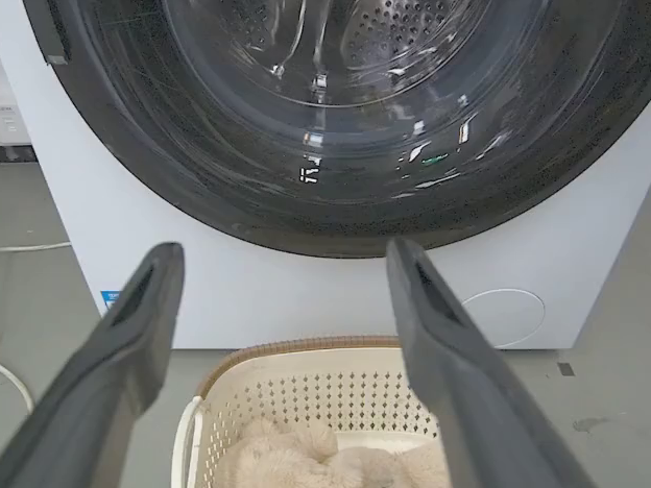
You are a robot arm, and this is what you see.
Query: How far away from the viewer does the door near (616, 73) sit in cm? Number only.
Result: 38.4
Query: How far back from the lens is the point at (594, 253) in cm? Number only.
Result: 56.3
Query: i need the depth for the point at (367, 486)
(Unit: cm) Number only.
Result: 45.5
Query: the depth at the point at (75, 26) in cm? Number only.
Result: 37.4
Query: Camera-to-point at (416, 77) range in cm? Number only.
Result: 46.9
Query: What margin of depth does the point at (618, 213) have over the point at (161, 89) in cm? Number only.
Result: 10.9
Query: Compute the depth of the point at (530, 18) in camera coordinates. (Unit: cm) Number only.
Result: 41.5
